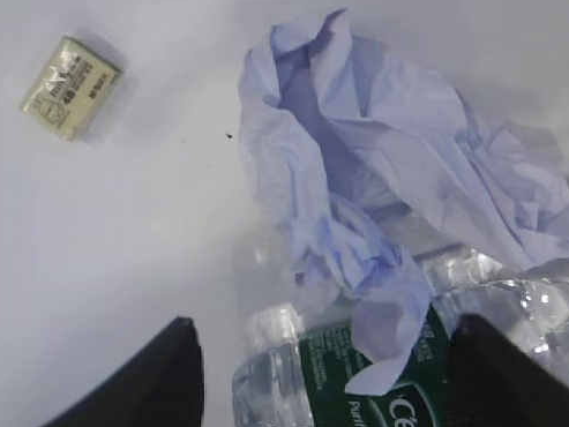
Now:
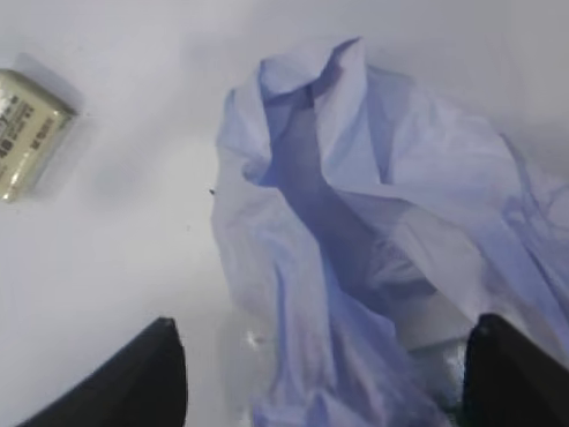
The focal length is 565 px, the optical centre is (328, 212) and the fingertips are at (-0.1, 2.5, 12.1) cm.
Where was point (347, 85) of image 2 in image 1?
[337, 45]
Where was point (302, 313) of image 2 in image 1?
[308, 188]
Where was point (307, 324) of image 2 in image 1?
[312, 193]
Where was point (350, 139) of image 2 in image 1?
[339, 84]
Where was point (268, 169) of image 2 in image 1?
[279, 103]
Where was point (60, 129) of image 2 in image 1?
[110, 84]
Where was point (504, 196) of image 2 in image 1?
[455, 128]
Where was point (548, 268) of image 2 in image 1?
[488, 179]
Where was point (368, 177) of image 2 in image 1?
[352, 113]
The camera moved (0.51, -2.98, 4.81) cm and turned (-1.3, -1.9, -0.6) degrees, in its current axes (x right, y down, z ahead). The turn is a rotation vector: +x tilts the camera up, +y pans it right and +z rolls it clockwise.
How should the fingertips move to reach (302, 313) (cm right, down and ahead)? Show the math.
Match in image 1: (308, 188)
Lens distortion: small
Without the rotation = (308, 188) rotated by (1.3, 1.9, 0.6) degrees = (327, 175)
Disparity in y = 175 - 313 = -138 px
Pixels from centre = 175 - 212 = -37 px
Depth = (focal length * move down - pixels from centre * move ahead) / disparity = (565 * (-2.98) - (-37) * 4.81) / (-138) = (-1683.7 - (-177.97)) / (-138) = -1505.73 / (-138) = 10.9 cm
Right of the camera = (x - centre x) * depth / focal length = (302 - 328) * 10.9 / 565 = -0.5 cm
Down from the camera = (y - centre y) * depth / focal length = (313 - 212) * 10.9 / 565 = 1.9 cm
Offset = (right, down, depth) - fingertips = (-0.5, 1.9, 10.9) - (-0.1, 2.5, 12.1) = (-0.4, -0.6, -1.2) cm
Between the fingers? maybe
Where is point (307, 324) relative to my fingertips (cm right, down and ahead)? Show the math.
Match in image 1: (312, 193)
Lens distortion: small
Without the rotation = (312, 193) rotated by (1.3, 1.9, 0.6) degrees = (331, 180)
Disparity in y = 180 - 324 = -144 px
Pixels from centre = 180 - 212 = -32 px
Depth = (focal length * move down - pixels from centre * move ahead) / disparity = (565 * (-2.98) - (-32) * 4.81) / (-144) = (-1683.7 - (-153.92)) / (-144) = -1529.78 / (-144) = 10.6 cm
Right of the camera = (x - centre x) * depth / focal length = (307 - 328) * 10.6 / 565 = -0.4 cm
Down from the camera = (y - centre y) * depth / focal length = (324 - 212) * 10.6 / 565 = 2.1 cm
Offset = (right, down, depth) - fingertips = (-0.4, 2.1, 10.6) - (-0.1, 2.5, 12.1) = (-0.3, -0.4, -1.5) cm
Between the fingers? maybe
